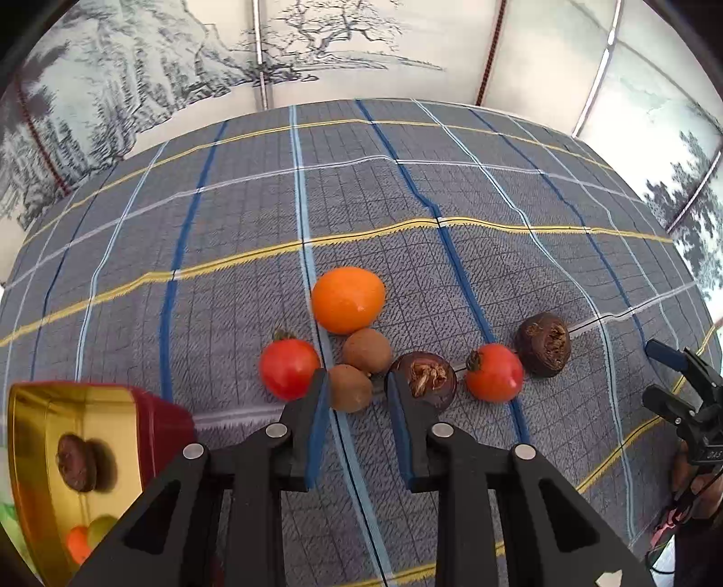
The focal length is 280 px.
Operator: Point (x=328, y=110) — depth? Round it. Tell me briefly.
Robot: Measured from the camera, point (x=328, y=110) is 0.33 metres away.
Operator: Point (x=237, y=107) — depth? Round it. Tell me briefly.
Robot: Measured from the camera, point (x=237, y=107) is 0.40 metres away.
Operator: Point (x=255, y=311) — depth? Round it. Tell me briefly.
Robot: Measured from the camera, point (x=255, y=311) is 0.17 metres away.
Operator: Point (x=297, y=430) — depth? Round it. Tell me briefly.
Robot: Measured from the camera, point (x=297, y=430) is 0.07 metres away.
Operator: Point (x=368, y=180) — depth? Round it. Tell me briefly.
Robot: Measured from the camera, point (x=368, y=180) is 0.24 metres away.
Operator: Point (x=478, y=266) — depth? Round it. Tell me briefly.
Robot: Measured from the camera, point (x=478, y=266) is 0.19 metres away.
